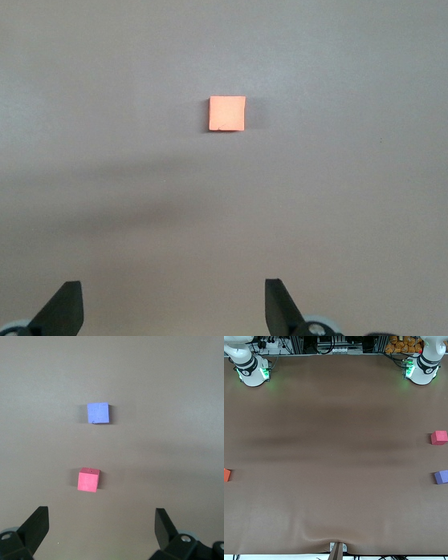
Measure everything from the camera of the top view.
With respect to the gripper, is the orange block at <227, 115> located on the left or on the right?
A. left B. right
B. right
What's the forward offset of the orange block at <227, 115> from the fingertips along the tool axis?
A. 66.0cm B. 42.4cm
B. 42.4cm
